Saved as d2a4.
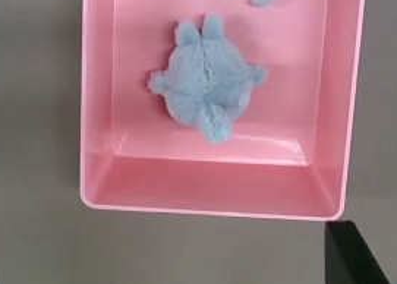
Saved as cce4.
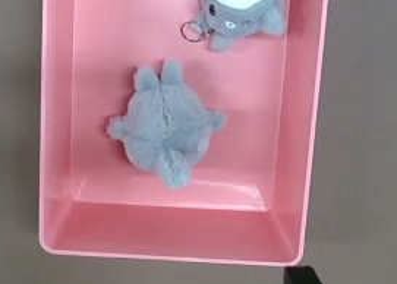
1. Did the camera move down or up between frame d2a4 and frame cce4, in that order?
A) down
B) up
B)
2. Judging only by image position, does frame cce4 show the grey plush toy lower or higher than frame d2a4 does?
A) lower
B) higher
A)
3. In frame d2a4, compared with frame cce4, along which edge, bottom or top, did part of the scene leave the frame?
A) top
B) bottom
A)
